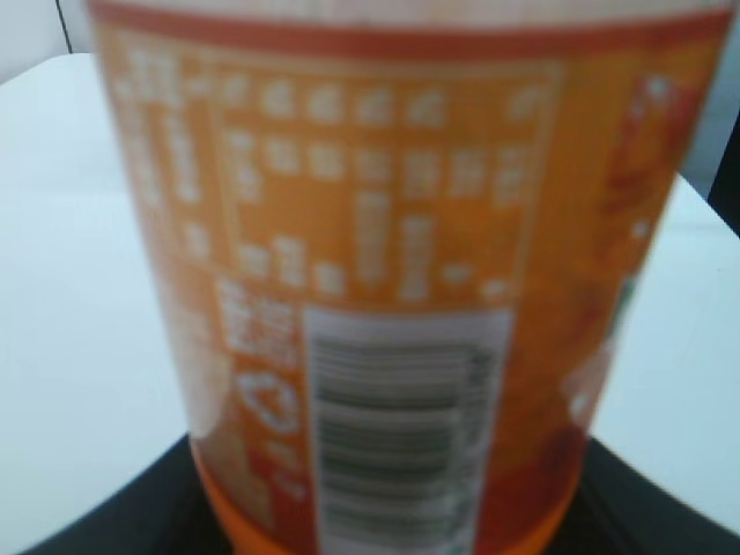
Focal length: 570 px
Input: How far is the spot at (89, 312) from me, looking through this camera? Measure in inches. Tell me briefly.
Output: That's 10.2 inches.
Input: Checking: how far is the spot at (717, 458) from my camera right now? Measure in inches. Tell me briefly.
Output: Around 7.7 inches.
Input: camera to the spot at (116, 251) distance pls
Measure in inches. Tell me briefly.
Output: It's roughly 11.7 inches from the lens.
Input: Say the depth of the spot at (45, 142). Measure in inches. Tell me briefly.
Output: Estimated at 15.7 inches.
